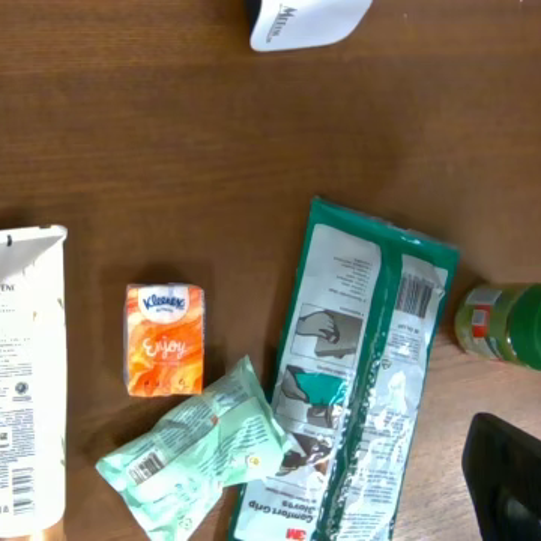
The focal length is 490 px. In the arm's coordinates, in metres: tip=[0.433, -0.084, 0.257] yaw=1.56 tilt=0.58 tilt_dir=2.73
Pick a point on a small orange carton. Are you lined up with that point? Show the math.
Small orange carton: pixel (163, 307)
Spot straight below the gripper: (136, 344)
Error right in the image ≈ 0.017 m
Error up in the image ≈ 0.025 m
Image right, in the arm's axes = (cos(yaw), sin(yaw)) = (cos(1.56), sin(1.56)) = (0.011, 1.000)
Image up, in the arm's axes = (-sin(yaw), cos(yaw)) = (-1.000, 0.011)
Move = error right × image right + error up × image up = 0.017 × (0.011, 1.000) + 0.025 × (-1.000, 0.011) = (-0.025, 0.017) m
New position = tip + move = (0.433, -0.084) + (-0.025, 0.017) = (0.408, -0.067) m
Length of the move = √((-0.025)² + 0.017²) = 0.030 m
Lined up (within 0.02 m)? 0.030 ≥ 0.02, so no
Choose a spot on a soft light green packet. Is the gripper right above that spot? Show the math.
Soft light green packet: pixel (214, 445)
Spot straight below the gripper: (136, 344)
Error right in the image ≈ 0.052 m
Error up in the image ≈ -0.067 m
Image right, in the arm's axes = (cos(yaw), sin(yaw)) = (cos(1.56), sin(1.56)) = (0.011, 1.000)
Image up, in the arm's axes = (-sin(yaw), cos(yaw)) = (-1.000, 0.011)
Move = error right × image right + error up × image up = 0.052 × (0.011, 1.000) + (-0.067) × (-1.000, 0.011) = (0.068, 0.051) m
New position = tip + move = (0.433, -0.084) + (0.068, 0.051) = (0.501, -0.033) m
Length of the move = √(0.068² + 0.051²) = 0.085 m
Lined up (within 0.02 m)? 0.085 ≥ 0.02, so no
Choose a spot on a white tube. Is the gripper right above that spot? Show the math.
White tube: pixel (12, 275)
Spot straight below the gripper: (136, 344)
Error right in the image ≈ -0.078 m
Error up in the image ≈ 0.045 m
Image right, in the arm's axes = (cos(yaw), sin(yaw)) = (cos(1.56), sin(1.56)) = (0.011, 1.000)
Image up, in the arm's axes = (-sin(yaw), cos(yaw)) = (-1.000, 0.011)
Move = error right × image right + error up × image up = -0.078 × (0.011, 1.000) + 0.045 × (-1.000, 0.011) = (-0.046, -0.078) m
New position = tip + move = (0.433, -0.084) + (-0.046, -0.078) = (0.387, -0.162) m
Length of the move = √((-0.046)² + (-0.078)²) = 0.091 m
Lined up (within 0.02 m)? 0.091 ≥ 0.02, so no
